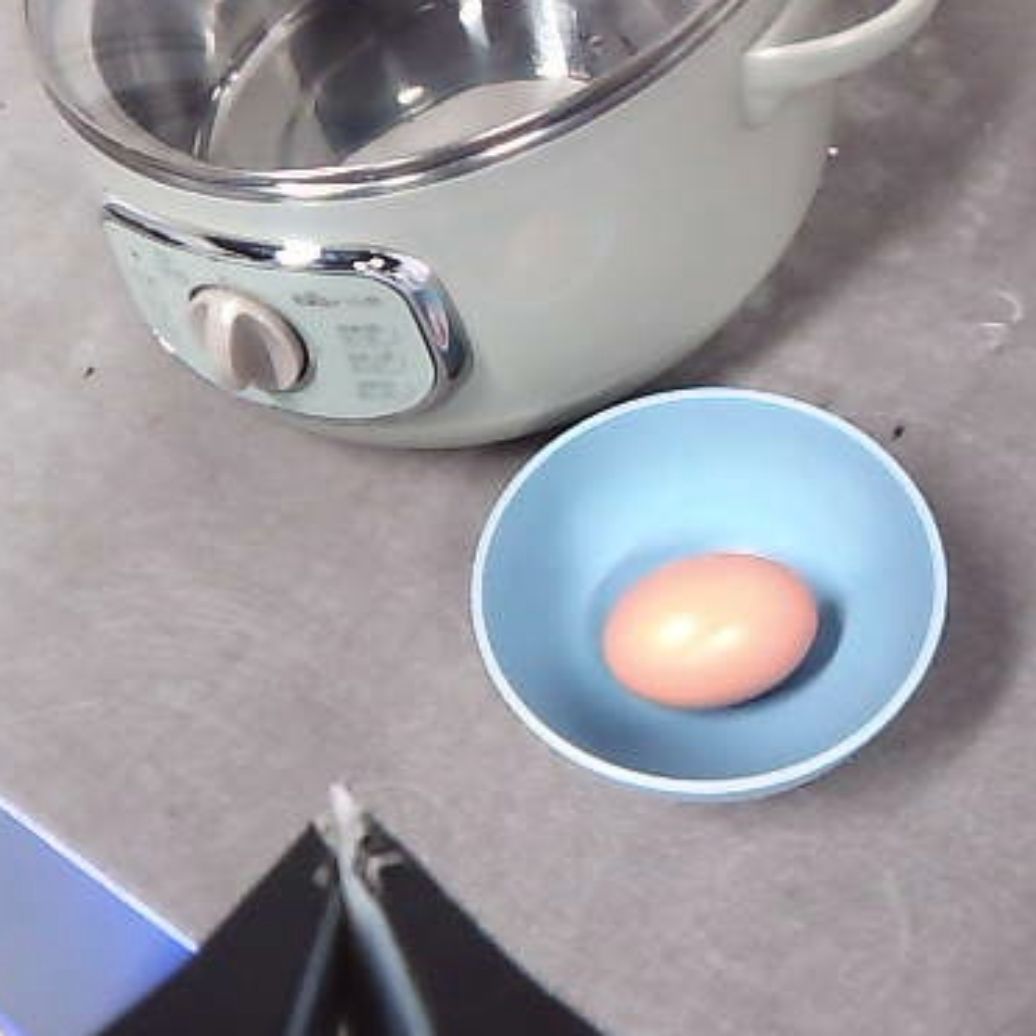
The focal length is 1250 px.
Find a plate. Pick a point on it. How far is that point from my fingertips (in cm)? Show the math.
Where the fingertips would meet: at (346, 851), depth ≈ 13.4 cm
Plate: at (633, 516), depth ≈ 37.9 cm
Ahead = object depth − fingertip depth = 37.9 − 13.4 = 24.5 cm
Right of the fingertips ≈ 8.6 cm
Down from the fingertips ≈ -5.4 cm
Distance = √(ahead² + right² + down²) = √(24.5² + 8.6² + (-5.4)²) = 26.5 cm
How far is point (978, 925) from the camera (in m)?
0.328
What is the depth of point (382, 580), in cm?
42.5
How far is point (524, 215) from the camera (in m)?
0.327
